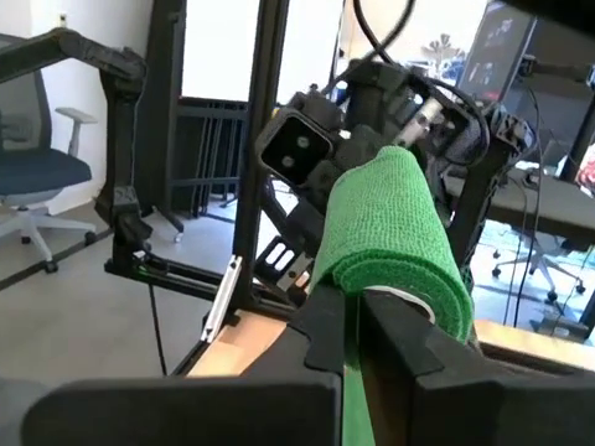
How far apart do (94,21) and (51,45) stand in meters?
2.58

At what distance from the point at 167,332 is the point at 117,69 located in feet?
4.70

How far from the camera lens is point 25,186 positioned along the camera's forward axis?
2034 millimetres

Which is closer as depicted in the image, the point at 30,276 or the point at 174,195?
the point at 30,276

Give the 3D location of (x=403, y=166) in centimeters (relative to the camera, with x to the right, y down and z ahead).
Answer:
(3.7, -2.0, 13.9)

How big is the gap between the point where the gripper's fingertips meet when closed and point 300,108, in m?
0.20

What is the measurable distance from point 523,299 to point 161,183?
8.711 feet

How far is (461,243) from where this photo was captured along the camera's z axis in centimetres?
59.5

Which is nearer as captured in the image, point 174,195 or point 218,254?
point 218,254

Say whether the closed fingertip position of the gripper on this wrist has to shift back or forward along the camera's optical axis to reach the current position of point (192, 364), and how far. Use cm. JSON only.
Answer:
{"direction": "forward", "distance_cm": 49.0}

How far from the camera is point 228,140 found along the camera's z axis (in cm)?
303.6

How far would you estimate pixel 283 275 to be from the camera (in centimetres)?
29.6

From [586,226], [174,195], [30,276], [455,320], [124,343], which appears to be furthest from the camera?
[174,195]

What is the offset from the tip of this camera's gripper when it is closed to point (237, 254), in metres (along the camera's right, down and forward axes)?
(-0.121, 0.037, 0.605)

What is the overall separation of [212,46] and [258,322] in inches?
95.63

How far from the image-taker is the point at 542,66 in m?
1.21

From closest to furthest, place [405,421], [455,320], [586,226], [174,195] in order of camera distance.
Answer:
[405,421]
[455,320]
[586,226]
[174,195]

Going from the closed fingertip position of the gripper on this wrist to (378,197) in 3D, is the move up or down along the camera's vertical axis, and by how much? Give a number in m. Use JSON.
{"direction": "up", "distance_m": 0.027}

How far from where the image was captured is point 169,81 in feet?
8.56

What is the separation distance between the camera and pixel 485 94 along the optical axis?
3.700ft

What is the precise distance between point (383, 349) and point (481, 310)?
270.5 cm

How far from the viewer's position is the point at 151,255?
2.708ft

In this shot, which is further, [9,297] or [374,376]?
[9,297]

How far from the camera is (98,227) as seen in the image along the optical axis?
265.9cm

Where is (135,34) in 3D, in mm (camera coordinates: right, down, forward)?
(-1180, -1383, 2957)

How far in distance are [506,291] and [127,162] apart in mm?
2733

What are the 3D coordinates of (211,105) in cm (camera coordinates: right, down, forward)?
(-59.6, -81.5, 280.6)
